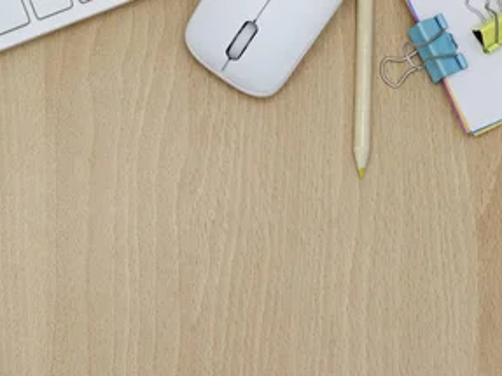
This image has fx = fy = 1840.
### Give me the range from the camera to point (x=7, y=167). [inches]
30.2 inches

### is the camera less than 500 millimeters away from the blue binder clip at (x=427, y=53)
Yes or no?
no

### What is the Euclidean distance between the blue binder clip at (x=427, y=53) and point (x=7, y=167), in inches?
7.1 inches

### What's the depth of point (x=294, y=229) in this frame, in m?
0.762 meters

